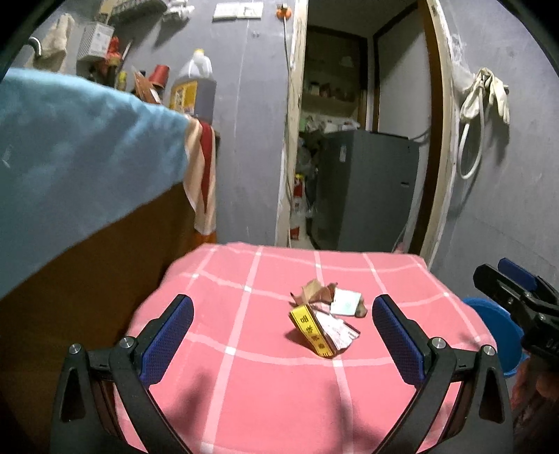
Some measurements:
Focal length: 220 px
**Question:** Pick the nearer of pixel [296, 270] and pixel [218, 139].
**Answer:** Pixel [296, 270].

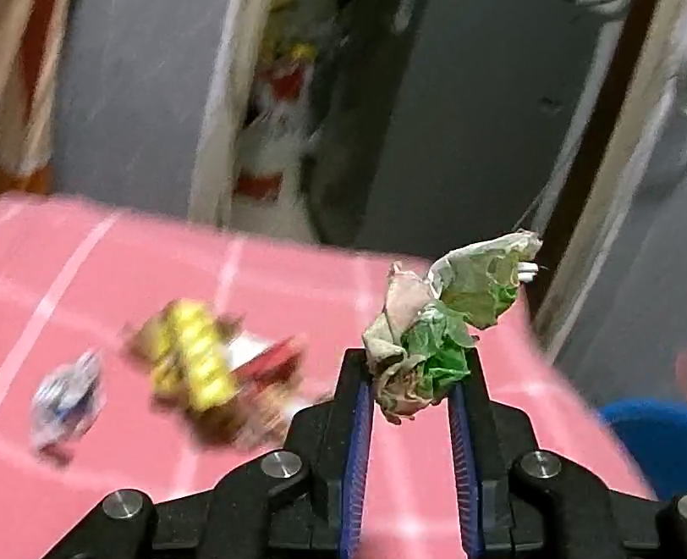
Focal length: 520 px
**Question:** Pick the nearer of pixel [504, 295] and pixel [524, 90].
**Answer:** Pixel [504, 295].

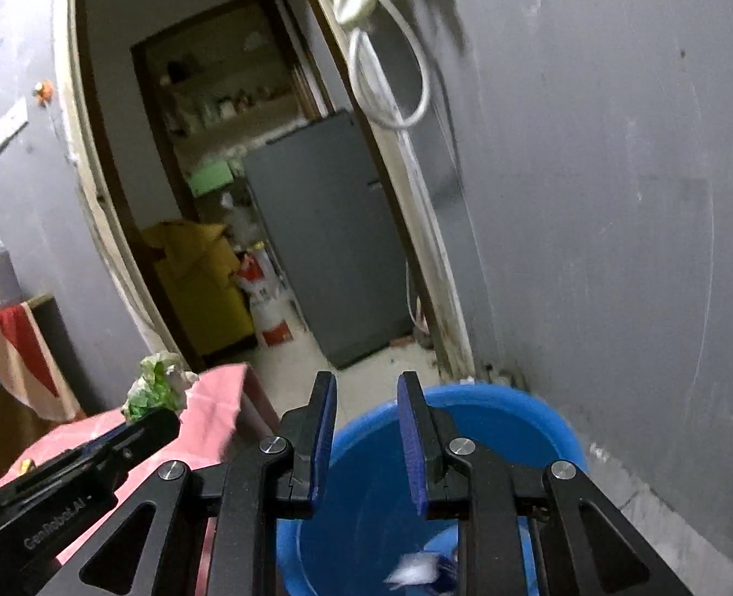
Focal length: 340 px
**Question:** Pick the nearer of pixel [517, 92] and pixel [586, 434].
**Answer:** Pixel [517, 92].

